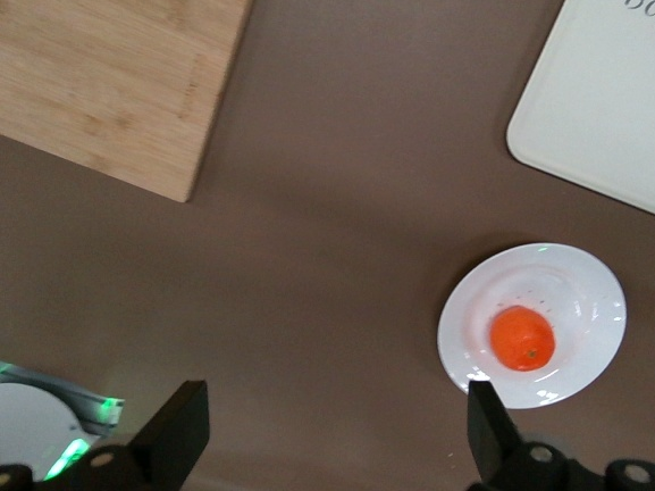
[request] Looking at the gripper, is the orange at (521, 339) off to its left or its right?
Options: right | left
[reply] right
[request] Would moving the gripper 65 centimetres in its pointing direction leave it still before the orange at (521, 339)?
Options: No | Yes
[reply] No
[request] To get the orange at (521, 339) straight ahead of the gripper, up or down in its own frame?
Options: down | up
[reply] down
